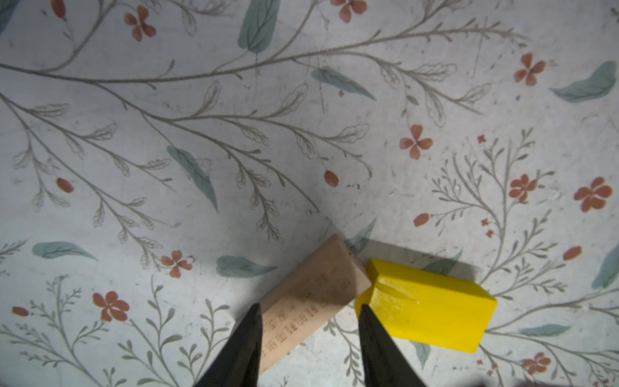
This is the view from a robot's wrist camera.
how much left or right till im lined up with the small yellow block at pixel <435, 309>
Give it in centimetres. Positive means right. 5.9
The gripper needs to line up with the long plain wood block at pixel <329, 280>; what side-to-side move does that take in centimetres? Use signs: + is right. 1.0
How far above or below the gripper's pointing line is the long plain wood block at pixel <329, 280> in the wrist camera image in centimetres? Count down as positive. -0.9
